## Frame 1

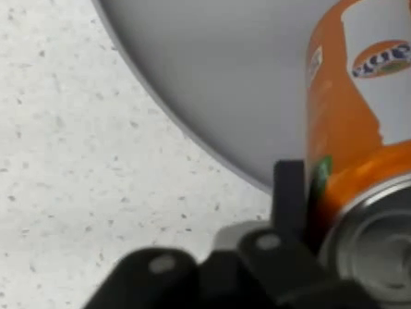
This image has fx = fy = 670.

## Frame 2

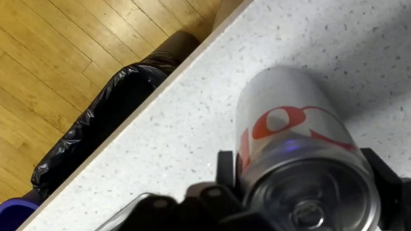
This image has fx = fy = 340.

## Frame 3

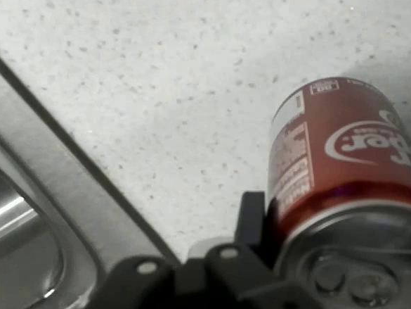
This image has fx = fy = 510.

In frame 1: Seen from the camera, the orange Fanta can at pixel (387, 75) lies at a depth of 16.4cm.
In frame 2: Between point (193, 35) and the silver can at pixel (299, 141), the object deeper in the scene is point (193, 35).
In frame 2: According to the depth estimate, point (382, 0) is 19.0cm from the camera.
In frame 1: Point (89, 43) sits 25.7cm from the camera.
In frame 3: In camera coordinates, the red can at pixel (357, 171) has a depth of 13.9cm.
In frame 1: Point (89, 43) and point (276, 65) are 7.0cm apart.
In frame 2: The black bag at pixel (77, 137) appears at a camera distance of 66.8cm.
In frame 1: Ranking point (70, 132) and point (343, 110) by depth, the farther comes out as point (70, 132).
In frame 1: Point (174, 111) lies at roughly 24.6cm from the camera.
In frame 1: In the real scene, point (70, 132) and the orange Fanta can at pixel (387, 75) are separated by 15.2cm, point to point.
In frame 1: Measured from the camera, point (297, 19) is 23.2cm away.
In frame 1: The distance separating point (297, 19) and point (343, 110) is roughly 7.8cm.
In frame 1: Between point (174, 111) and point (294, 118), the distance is 4.5cm.
